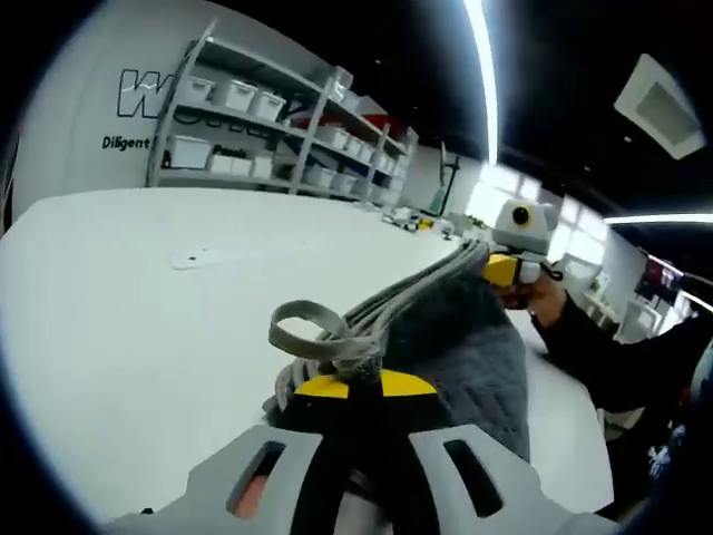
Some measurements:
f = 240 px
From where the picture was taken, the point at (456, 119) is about 3.90 meters away.
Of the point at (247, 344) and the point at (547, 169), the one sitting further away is the point at (547, 169).
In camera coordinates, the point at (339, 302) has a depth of 0.29 meters.
